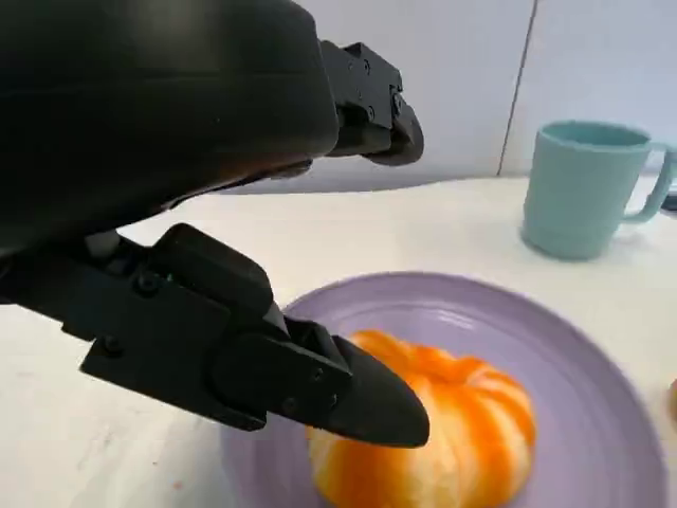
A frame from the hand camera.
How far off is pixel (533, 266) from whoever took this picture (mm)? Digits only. 363
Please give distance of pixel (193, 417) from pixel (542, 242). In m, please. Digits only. 0.320
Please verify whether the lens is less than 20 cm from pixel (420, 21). No
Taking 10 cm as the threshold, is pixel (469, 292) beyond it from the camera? Yes
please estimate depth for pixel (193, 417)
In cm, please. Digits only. 23.5
